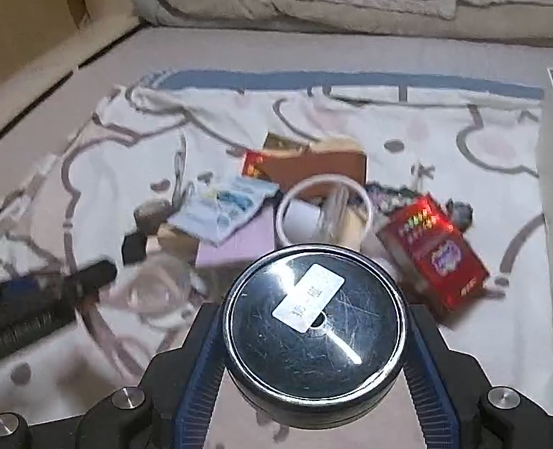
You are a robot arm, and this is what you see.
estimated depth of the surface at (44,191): 0.495 m.
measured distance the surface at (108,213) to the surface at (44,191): 0.105 m.
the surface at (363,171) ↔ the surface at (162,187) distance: 0.242 m.
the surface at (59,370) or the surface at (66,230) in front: The surface at (59,370).
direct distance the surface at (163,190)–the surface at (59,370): 0.249 m.
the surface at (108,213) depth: 0.478 m.
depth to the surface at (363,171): 0.408 m.
